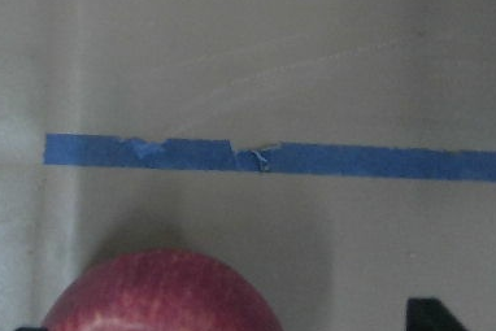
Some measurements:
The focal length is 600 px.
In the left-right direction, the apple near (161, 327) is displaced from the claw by 1.5 cm to the left.
